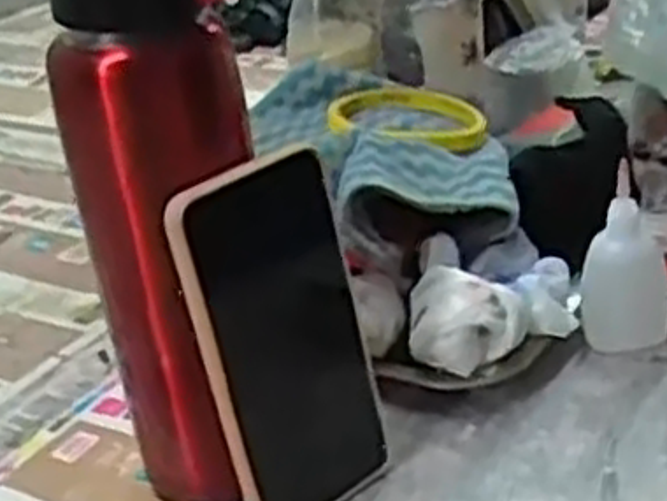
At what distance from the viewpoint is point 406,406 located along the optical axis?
0.58 meters

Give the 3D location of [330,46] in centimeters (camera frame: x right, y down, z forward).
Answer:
(-0.1, -13.4, 78.6)

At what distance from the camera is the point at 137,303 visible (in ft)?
1.69

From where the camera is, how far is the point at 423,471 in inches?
21.57

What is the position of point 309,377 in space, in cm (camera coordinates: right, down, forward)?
(-1.4, 7.4, 69.6)

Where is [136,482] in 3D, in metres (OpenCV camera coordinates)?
(-0.095, 0.111, 0.571)

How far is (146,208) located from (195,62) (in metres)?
0.06

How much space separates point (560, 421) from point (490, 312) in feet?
0.20

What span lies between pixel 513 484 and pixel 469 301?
0.09 m

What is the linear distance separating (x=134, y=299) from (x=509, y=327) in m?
0.18

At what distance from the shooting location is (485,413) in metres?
0.58

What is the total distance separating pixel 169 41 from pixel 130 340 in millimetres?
138

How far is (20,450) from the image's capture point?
610mm

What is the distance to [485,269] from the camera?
0.61 meters

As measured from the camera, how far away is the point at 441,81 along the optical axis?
79.1 cm

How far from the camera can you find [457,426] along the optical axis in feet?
1.87

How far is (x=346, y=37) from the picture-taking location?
2.560 ft

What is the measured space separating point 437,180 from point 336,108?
114mm
